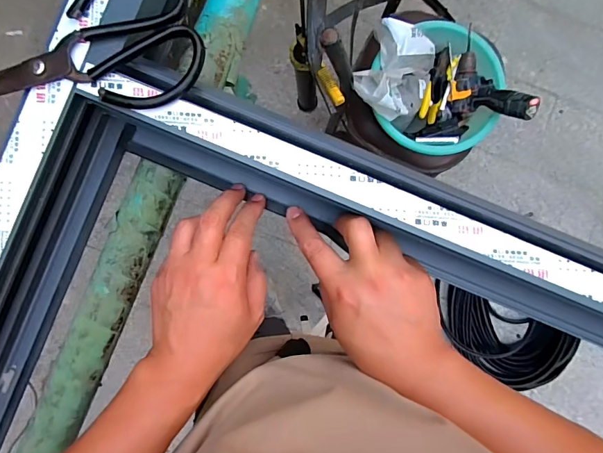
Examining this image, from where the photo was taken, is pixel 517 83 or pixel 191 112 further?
pixel 517 83

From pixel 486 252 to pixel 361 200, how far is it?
0.109m

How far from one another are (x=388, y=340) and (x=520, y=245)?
132 millimetres

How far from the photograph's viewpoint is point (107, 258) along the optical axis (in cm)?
40.0

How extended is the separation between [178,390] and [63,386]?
0.155 meters

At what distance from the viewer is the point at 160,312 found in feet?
1.145

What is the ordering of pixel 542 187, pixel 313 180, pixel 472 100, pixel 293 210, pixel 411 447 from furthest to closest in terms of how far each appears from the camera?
pixel 542 187
pixel 472 100
pixel 293 210
pixel 313 180
pixel 411 447

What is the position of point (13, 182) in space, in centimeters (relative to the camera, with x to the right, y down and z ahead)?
(-23.9, -3.6, 32.6)

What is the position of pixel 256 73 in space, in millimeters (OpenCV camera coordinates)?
(-174, -579, 1525)

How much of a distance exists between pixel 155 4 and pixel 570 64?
1.778 m

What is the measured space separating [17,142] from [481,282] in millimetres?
440

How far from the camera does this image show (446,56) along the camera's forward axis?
1007mm

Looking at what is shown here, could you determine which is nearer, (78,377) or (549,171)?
(78,377)

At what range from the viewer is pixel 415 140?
3.257 feet

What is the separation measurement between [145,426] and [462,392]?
0.263 m

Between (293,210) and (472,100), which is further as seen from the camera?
(472,100)

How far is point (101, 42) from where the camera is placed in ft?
1.087

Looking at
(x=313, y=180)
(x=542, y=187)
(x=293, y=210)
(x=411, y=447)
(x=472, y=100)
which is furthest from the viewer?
(x=542, y=187)

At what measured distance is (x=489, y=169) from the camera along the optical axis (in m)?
1.514

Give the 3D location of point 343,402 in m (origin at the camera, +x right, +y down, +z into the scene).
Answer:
(0.032, 0.138, 0.310)

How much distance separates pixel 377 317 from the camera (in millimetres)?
335

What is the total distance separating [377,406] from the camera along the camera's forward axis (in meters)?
0.306

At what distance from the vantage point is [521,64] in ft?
5.223
